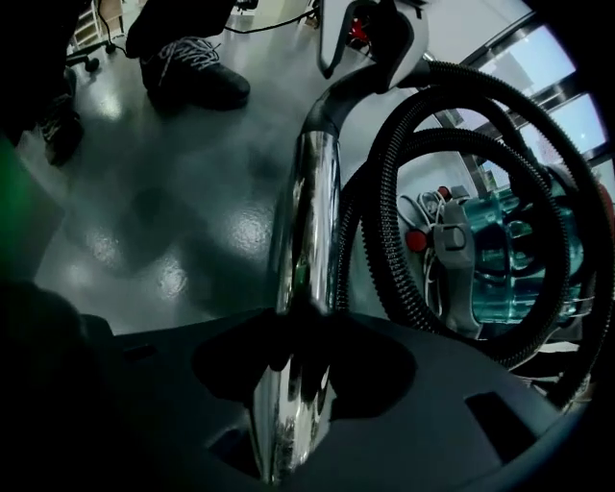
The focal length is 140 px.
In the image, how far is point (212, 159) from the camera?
16.6 cm

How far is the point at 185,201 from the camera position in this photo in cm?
14.6

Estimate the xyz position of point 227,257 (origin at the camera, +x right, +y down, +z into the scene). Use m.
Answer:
(-0.085, 0.018, 0.152)

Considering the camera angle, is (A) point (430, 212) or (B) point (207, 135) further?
(A) point (430, 212)

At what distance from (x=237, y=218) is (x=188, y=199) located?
0.068m

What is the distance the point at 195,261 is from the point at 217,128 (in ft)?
0.670

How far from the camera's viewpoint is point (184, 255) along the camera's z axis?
13.7 centimetres

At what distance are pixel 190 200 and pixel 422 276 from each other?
1.376 ft

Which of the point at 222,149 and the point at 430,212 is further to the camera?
the point at 430,212

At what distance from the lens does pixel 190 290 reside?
131 mm

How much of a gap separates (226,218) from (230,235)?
0.022 meters

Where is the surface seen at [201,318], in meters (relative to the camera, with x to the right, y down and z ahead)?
(-0.111, 0.084, 0.128)

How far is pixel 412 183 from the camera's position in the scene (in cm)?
31.6

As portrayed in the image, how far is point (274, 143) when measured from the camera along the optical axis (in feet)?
0.659

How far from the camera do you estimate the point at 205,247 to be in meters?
0.146

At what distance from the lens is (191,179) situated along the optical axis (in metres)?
0.152

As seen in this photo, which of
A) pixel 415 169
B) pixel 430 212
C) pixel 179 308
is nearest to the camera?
pixel 179 308
